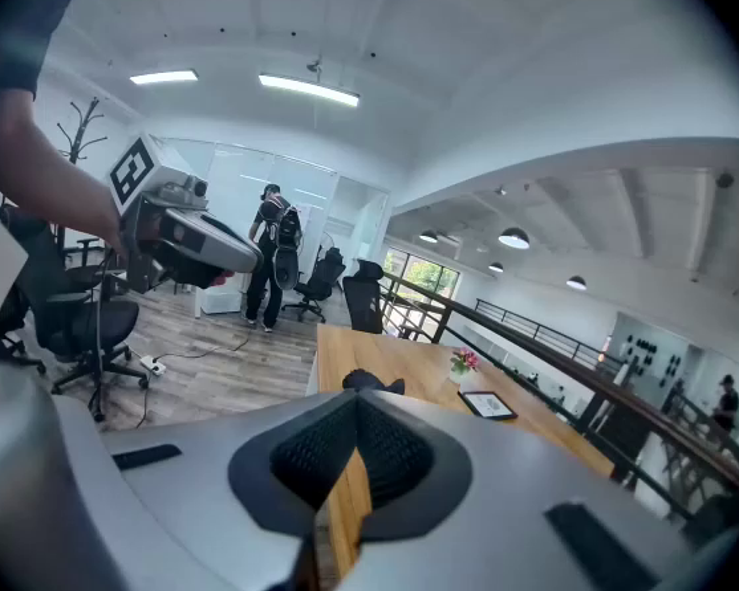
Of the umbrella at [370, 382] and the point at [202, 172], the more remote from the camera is the point at [202, 172].
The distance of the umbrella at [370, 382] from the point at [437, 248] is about 18.2 feet.
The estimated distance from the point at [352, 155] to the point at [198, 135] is 8.8 feet.
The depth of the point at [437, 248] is 17.9 feet.
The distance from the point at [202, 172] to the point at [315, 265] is 8.3 feet.
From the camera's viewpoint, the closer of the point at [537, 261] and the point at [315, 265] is the point at [315, 265].
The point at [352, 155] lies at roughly 9.3 feet from the camera.
